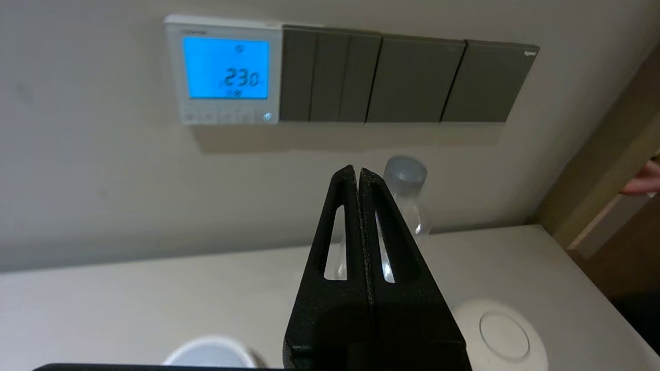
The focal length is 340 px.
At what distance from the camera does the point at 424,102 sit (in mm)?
342

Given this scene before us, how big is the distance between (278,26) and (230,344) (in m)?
0.266

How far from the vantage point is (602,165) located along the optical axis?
0.425 metres

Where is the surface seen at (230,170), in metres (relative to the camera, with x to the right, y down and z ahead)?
(-0.106, -0.016, 0.364)

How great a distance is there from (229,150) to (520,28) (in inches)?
12.14

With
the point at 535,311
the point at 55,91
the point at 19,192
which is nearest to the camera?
the point at 55,91

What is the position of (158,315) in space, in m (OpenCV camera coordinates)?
(-0.174, 0.133, 0.342)

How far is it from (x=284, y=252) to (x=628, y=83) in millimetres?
454

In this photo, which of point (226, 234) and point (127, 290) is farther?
point (226, 234)

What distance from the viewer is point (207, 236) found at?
420mm

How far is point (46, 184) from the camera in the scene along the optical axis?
12.97 inches

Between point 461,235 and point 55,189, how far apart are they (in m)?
0.483

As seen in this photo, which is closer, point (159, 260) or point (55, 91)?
point (55, 91)

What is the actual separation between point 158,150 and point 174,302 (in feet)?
0.525

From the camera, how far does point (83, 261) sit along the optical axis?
1.329 feet

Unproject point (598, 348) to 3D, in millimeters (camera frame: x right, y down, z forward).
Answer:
(298, 181, 371)

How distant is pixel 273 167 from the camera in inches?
14.67

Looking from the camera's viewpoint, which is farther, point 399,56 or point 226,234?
point 226,234

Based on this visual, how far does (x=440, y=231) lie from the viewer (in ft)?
1.695

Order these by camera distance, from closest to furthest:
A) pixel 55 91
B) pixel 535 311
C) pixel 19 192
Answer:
pixel 55 91 < pixel 19 192 < pixel 535 311

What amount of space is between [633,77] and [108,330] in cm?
62.8

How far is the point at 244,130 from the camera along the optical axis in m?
0.336

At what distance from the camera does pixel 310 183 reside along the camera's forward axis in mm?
400
